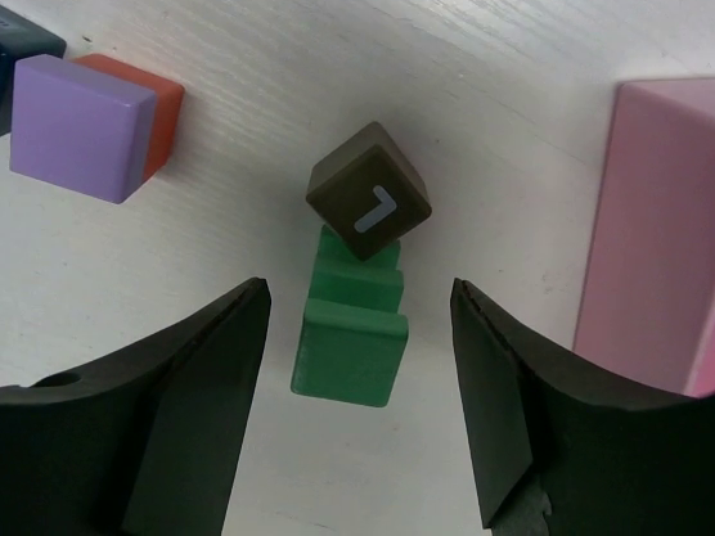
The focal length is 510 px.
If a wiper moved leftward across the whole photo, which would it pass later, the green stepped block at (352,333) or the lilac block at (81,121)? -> The lilac block
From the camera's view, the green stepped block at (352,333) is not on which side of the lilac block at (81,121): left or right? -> Left
